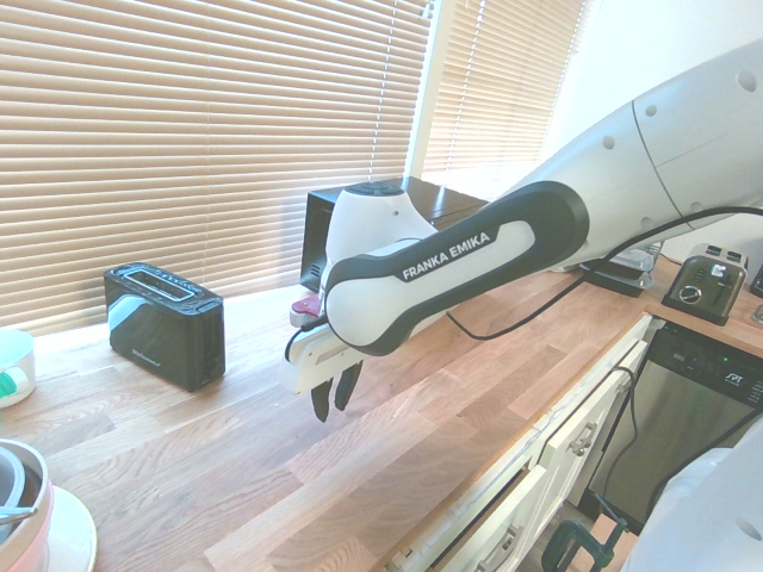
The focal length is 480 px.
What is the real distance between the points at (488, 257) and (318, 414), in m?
0.41
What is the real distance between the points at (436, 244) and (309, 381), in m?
0.28
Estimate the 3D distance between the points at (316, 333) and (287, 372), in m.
0.06
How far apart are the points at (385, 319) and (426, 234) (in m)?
0.13
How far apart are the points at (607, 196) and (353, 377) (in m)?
0.44
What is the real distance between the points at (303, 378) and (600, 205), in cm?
37.6
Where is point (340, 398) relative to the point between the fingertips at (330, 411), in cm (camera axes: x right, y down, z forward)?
1.4, -1.8, 0.4
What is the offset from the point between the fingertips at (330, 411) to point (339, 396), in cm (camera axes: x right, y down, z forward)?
1.2, -2.2, 0.4
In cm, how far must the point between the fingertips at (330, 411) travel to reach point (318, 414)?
3.0
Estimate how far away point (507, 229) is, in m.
0.36
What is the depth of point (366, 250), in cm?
52.6
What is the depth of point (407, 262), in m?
0.40
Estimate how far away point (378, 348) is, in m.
0.44
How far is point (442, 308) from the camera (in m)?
0.40
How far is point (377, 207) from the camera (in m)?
0.51
